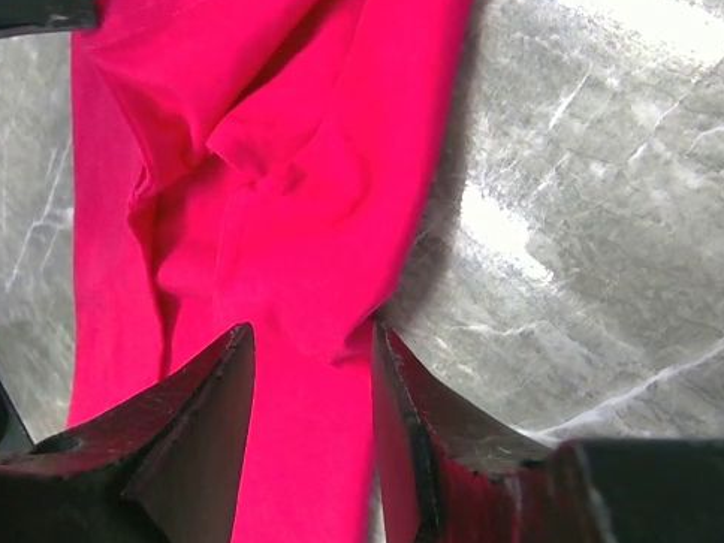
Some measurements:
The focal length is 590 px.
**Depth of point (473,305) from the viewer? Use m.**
0.202 meters.

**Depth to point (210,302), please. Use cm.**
29.0 centimeters.

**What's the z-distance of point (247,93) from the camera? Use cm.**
23.1 centimeters.

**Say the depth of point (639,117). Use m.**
0.159 meters.

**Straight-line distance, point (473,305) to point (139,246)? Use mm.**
175 millimeters.

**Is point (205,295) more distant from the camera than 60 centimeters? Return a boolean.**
False

